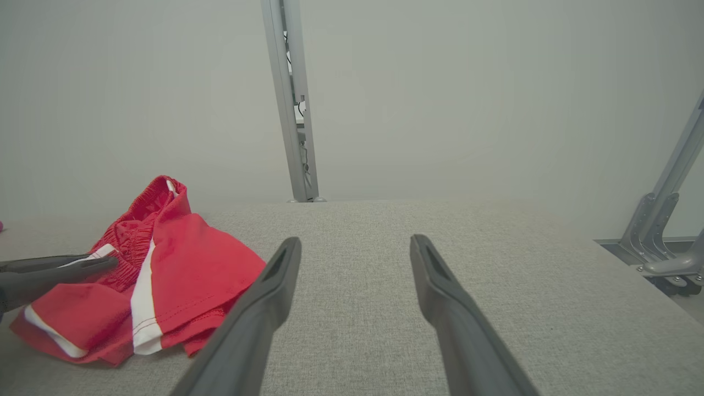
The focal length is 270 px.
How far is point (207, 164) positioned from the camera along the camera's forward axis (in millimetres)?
697

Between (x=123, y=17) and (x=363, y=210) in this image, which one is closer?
(x=363, y=210)

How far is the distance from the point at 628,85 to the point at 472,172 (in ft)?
1.33

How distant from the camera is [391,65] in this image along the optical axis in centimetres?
60.3

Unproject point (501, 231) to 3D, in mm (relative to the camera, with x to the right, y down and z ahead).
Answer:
(194, 16, 352)

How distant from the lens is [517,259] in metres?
0.29

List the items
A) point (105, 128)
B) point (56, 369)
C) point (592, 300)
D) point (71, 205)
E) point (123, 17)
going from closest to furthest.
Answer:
point (56, 369)
point (592, 300)
point (123, 17)
point (105, 128)
point (71, 205)

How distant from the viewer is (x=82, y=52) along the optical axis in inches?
22.24

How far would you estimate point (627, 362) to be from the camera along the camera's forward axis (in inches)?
7.32

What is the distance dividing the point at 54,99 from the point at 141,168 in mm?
234

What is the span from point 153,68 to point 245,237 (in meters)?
0.54

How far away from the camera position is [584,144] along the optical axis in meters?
0.68

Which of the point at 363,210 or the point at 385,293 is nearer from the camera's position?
the point at 385,293

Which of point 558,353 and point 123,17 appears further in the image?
point 123,17

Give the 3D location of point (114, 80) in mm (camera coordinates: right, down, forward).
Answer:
(-543, -316, 596)

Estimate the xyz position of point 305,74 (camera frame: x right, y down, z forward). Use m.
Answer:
(-0.106, -0.328, 0.613)

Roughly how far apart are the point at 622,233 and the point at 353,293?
39.54 inches

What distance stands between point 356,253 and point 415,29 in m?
0.53

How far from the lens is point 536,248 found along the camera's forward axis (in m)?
0.32

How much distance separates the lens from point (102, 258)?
235mm

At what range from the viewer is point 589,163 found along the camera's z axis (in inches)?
27.70

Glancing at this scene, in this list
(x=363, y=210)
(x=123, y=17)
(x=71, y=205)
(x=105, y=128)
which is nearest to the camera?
(x=363, y=210)

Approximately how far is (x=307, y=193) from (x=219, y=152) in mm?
244
